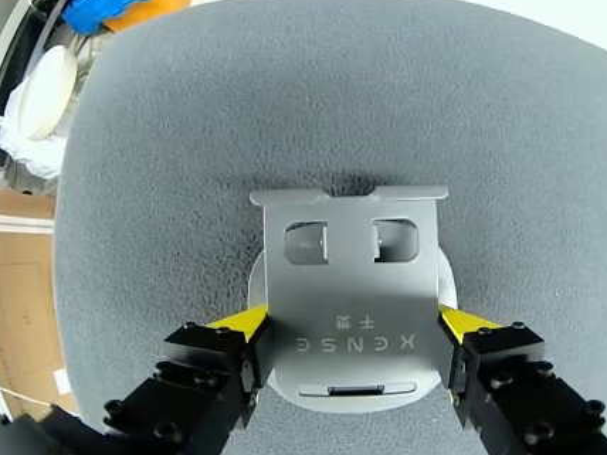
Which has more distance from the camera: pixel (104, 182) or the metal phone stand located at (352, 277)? pixel (104, 182)
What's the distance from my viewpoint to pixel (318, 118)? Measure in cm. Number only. 11.5
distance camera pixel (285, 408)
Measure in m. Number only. 0.117
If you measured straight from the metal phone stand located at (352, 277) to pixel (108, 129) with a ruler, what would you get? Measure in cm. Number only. 14.7
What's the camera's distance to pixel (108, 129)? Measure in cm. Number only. 13.4
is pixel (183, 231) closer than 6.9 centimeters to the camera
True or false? False.
